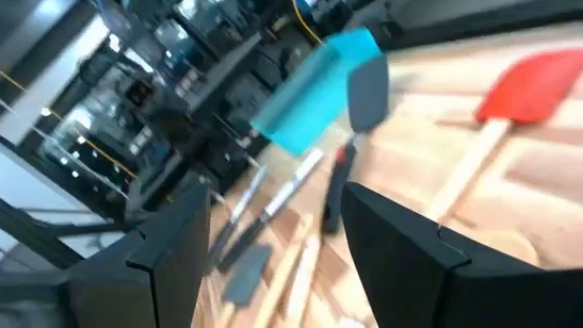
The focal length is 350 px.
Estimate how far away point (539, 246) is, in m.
0.220
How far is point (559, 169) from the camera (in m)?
0.245
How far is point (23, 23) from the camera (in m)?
3.092
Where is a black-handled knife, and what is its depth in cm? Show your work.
Pixel: (243, 243)
Edge pixels: (220, 271), (321, 151)
Span in the image = √((321 − 220)² + (271 − 151)²) = 157 px
Real span ≈ 24.0 cm
Depth = focal length × real span / span in the image = 350 × 24.0 / 157 = 53.5 cm
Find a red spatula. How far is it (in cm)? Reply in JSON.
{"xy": [532, 87], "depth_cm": 30.2}
